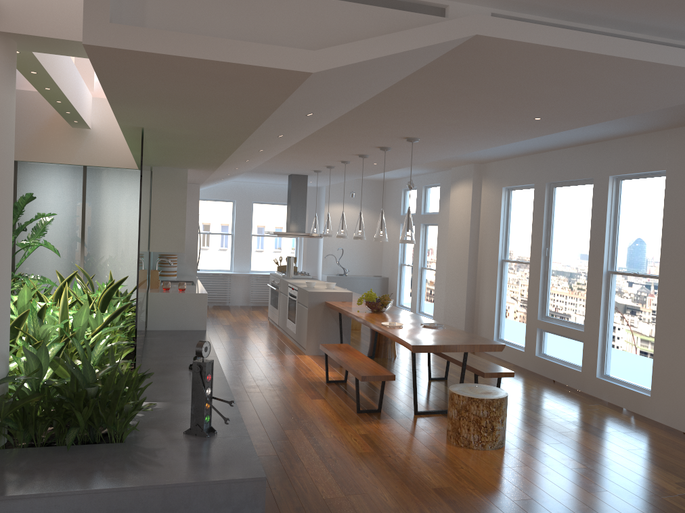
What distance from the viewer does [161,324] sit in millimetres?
7009

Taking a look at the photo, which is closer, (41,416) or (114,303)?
(41,416)

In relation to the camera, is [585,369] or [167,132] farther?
[585,369]

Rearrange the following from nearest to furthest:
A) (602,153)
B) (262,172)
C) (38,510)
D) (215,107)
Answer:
(38,510), (215,107), (602,153), (262,172)

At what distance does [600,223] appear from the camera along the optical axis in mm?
6357

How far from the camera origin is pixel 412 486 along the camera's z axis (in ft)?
12.7

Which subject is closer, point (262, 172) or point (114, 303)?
point (114, 303)

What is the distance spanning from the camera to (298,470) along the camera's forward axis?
4046 millimetres

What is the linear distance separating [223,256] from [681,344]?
8895 mm

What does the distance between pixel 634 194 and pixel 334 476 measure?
4.22 meters

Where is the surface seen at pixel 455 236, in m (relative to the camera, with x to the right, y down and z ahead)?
(1.74, -0.30, 9.22)

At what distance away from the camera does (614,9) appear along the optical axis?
2776 millimetres

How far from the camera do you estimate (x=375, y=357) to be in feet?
25.6

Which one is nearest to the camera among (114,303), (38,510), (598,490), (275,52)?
(275,52)

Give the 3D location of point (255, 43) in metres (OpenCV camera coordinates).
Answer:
(-0.35, -0.85, 2.39)

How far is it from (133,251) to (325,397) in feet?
10.8

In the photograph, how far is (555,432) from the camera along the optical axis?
5.09m

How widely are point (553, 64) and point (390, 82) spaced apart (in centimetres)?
90

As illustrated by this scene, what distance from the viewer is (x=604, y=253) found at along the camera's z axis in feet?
20.6

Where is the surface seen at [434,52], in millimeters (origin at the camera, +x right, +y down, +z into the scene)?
(433, -965, 2834)

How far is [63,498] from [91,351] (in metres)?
1.67

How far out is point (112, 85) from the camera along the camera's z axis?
287 cm

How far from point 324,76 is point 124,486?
2.11 meters
